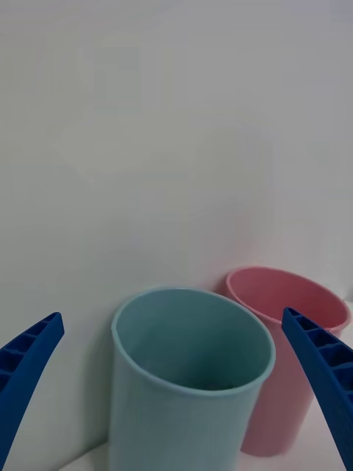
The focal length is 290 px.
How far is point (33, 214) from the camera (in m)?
0.244
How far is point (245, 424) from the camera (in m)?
0.286
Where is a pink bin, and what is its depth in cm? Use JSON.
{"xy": [279, 290], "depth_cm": 47.5}
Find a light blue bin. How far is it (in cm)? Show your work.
Pixel: (183, 427)
Opposite edges: (113, 378), (262, 383)
Apparent size = sqrt((262 - 113)^2 + (383 - 378)^2) = 149 px
Actual size: about 13.5 cm
Depth = focal length * actual size / apparent size = 290 * 13.5 / 149 = 26.3 cm
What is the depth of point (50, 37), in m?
0.210
